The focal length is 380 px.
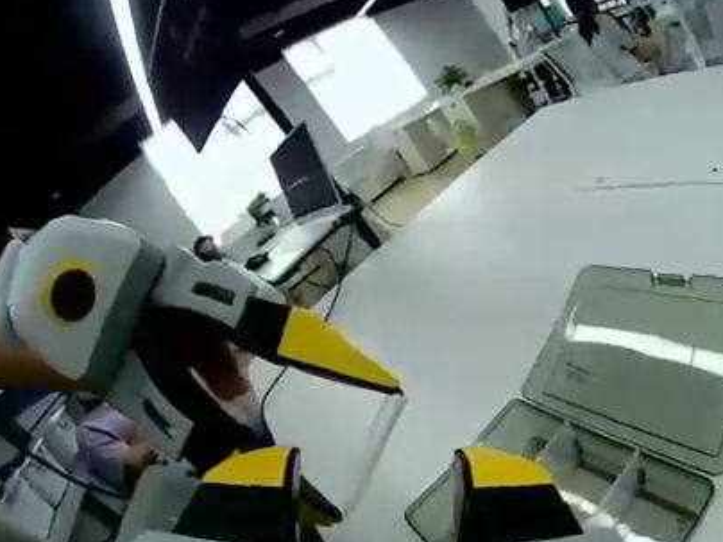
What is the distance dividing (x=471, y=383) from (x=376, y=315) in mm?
277

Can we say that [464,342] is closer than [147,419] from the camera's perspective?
No

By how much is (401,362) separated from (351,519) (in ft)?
0.694

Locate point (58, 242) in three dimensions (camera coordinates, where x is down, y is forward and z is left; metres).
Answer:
(-0.013, 0.117, 0.123)

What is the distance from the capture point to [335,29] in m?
4.259

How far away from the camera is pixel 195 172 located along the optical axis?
376.6 cm

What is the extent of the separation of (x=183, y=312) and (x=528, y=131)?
1082mm

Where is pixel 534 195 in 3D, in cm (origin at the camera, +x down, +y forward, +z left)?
(-13.5, 61.1, -30.5)

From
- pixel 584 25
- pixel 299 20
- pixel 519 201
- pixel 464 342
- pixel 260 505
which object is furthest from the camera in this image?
pixel 299 20

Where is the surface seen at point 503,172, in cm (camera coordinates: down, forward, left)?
(-23.0, 81.3, -32.9)

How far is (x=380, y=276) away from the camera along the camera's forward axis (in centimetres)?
75.4

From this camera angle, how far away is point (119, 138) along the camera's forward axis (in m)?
3.409

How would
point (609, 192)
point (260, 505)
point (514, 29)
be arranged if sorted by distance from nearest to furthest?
point (260, 505), point (609, 192), point (514, 29)

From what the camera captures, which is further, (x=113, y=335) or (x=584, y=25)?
(x=584, y=25)

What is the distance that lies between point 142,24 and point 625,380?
3214 mm

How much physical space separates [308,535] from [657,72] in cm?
263.6

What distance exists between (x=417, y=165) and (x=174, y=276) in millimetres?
4666

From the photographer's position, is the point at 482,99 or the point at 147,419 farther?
the point at 482,99

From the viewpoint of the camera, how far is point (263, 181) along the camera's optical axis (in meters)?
3.992

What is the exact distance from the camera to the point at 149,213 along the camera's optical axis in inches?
144.00

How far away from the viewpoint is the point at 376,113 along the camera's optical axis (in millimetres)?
4541

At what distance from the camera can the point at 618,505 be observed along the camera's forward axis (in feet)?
0.481

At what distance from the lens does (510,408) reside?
23.8cm
